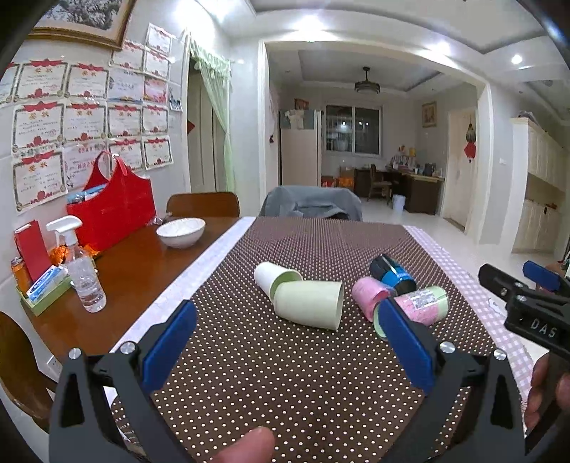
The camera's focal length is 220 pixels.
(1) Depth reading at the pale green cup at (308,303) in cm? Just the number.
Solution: 31.5
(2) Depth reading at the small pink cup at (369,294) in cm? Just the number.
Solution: 33.7
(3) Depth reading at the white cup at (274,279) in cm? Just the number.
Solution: 37.2
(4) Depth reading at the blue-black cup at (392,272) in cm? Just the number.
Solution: 38.3
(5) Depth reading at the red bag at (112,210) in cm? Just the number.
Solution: 63.8
